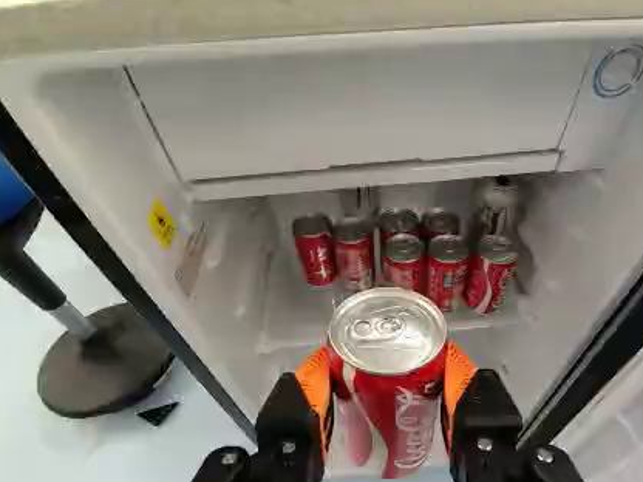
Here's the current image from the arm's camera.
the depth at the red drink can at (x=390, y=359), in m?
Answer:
0.129
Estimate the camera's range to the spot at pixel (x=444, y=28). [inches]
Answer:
7.2
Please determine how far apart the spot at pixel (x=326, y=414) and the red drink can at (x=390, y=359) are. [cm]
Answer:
4.3
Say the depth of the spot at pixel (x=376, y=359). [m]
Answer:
0.130
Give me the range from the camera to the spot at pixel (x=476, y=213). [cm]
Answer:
49.0
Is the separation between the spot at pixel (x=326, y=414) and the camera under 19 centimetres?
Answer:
Yes.
